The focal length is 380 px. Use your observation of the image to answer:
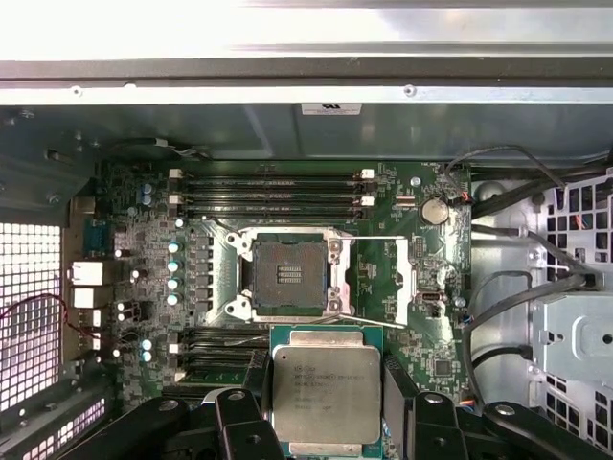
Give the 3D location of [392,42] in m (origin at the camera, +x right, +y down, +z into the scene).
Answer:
(0.075, -0.166, 0.322)

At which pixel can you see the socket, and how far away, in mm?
[288,273], 303 mm

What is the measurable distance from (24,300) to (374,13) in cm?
34.3

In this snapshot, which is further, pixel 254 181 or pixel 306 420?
pixel 254 181

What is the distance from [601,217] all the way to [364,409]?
0.699ft

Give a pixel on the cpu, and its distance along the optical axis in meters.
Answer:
[326, 394], 0.152 meters

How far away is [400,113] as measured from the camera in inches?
7.61

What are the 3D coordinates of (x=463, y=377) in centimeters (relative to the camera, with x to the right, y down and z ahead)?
(12.6, 11.1, 30.0)

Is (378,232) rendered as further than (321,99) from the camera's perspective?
Yes

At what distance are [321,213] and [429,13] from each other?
0.196 metres

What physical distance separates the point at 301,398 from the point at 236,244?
17.3cm

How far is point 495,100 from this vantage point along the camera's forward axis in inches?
6.07

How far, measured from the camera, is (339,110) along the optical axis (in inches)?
7.73

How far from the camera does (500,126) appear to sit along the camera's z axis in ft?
0.670

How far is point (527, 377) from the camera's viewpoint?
311 mm

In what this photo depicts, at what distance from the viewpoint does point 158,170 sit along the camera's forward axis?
1.021 feet

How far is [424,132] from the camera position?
0.743 feet

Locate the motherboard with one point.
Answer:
(397, 264)

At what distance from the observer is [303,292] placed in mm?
302

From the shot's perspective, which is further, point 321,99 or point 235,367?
point 235,367
